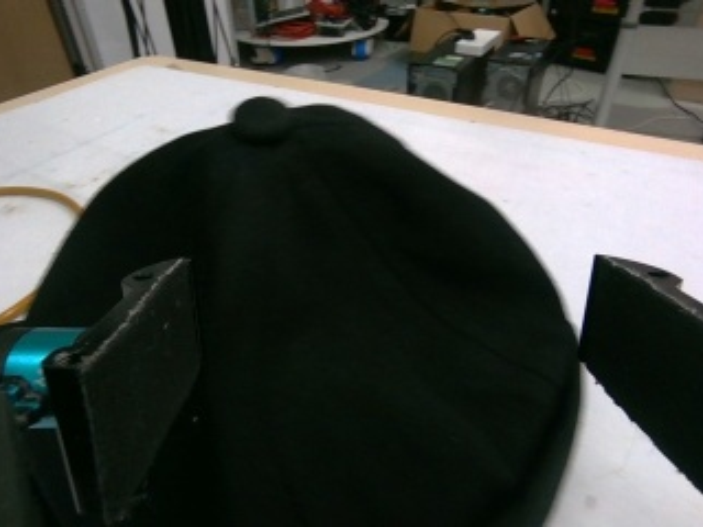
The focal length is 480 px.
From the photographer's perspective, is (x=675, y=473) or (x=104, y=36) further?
(x=104, y=36)

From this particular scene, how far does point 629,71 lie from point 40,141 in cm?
180.2

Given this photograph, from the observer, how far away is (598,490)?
0.508 ft

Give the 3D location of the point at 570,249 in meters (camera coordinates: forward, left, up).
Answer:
(0.256, -0.116, 0.008)

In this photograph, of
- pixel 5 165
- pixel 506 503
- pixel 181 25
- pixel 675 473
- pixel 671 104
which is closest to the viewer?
pixel 506 503

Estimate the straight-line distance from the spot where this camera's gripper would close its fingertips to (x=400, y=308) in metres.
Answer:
0.030

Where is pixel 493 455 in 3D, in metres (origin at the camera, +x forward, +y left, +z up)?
(0.125, -0.037, -0.050)

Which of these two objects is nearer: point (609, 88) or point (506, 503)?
point (506, 503)

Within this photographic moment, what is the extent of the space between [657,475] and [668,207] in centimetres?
18.7

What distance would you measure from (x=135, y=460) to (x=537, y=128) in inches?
15.08

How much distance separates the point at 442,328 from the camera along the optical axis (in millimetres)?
142

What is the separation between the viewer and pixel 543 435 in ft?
0.433

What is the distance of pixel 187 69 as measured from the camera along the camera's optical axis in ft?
1.795

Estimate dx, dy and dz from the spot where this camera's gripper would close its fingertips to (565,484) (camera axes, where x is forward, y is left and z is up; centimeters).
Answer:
(4.4, -6.4, -6.6)

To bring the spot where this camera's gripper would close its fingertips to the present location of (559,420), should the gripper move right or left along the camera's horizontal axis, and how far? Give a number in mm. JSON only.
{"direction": "right", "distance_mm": 52}

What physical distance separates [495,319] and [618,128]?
7.230ft

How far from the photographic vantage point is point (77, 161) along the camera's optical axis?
13.77 inches

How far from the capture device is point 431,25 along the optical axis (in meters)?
2.464

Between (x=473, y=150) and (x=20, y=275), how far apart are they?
29.7cm

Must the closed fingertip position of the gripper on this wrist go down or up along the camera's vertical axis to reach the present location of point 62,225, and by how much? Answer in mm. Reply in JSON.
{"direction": "up", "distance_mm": 30}

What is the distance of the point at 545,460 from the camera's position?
0.131 meters

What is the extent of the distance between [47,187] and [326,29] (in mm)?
2747

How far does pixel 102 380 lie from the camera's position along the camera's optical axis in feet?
0.206

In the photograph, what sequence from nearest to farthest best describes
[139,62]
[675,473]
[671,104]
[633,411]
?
1. [633,411]
2. [675,473]
3. [139,62]
4. [671,104]

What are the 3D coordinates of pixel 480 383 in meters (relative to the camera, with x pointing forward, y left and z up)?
(0.137, -0.036, -0.034)

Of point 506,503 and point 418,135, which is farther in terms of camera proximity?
point 418,135

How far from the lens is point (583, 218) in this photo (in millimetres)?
278
